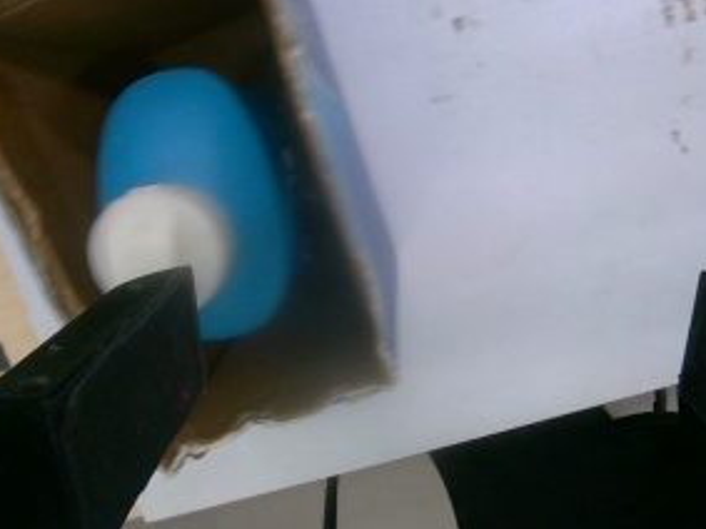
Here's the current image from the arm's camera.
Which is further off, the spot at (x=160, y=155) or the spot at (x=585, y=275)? The spot at (x=585, y=275), it's more distant.
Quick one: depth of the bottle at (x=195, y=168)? The bottle at (x=195, y=168) sits about 15.8 cm away.
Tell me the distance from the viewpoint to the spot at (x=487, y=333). It's 36.2 cm away.
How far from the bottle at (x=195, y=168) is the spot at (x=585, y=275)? Roughly 27.6 cm in a straight line.
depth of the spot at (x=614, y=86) Its depth is about 30.6 cm.
